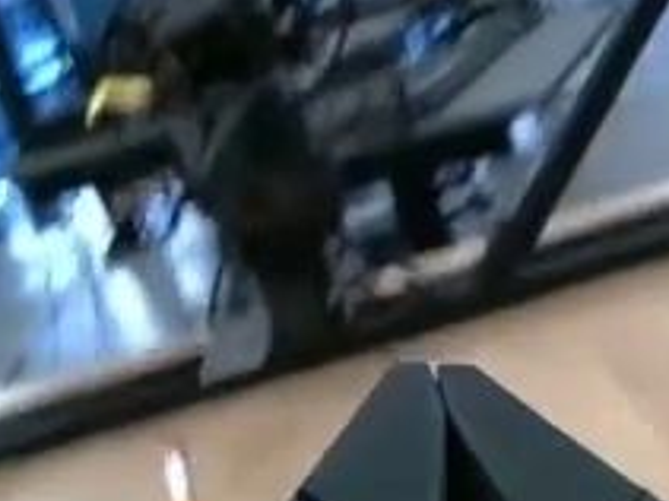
Compute the depth of the spot at (52, 166) in camera coordinates. Use a full sentence.
The depth of the spot at (52, 166) is 1371 mm.
Compute the depth of the spot at (233, 429) in camera coordinates. Use a full sentence.
The depth of the spot at (233, 429) is 691 mm.
Compute the depth of the spot at (223, 153) in camera coordinates. Use a full sentence.
The depth of the spot at (223, 153) is 686 mm.
Compute the depth of the spot at (508, 134) in camera coordinates. Use a full sentence.
The depth of the spot at (508, 134) is 1119 mm.
Compute the depth of the spot at (518, 480) in camera coordinates. Use a full sentence.
The depth of the spot at (518, 480) is 78 mm.
Compute the depth of the spot at (299, 226) in camera coordinates. Use a full sentence.
The depth of the spot at (299, 226) is 740 mm.
What's the distance between the spot at (217, 439) and the spot at (233, 429)? Use a full sentence.
The Euclidean distance from the spot at (217, 439) to the spot at (233, 429) measures 13 mm.
Quick one: depth of the spot at (217, 439)? Use a full sentence.
The spot at (217, 439) has a depth from the camera of 683 mm.
